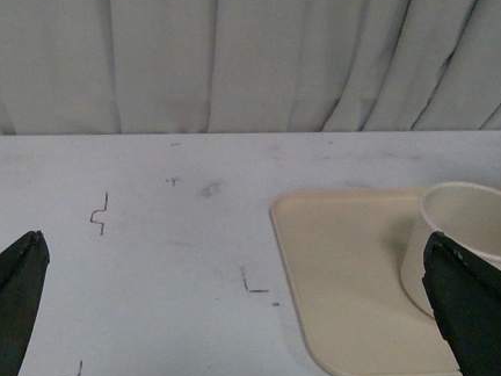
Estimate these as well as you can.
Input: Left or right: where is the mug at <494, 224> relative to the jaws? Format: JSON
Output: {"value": "right"}
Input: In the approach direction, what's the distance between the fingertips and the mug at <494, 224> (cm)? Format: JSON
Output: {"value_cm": 22.1}
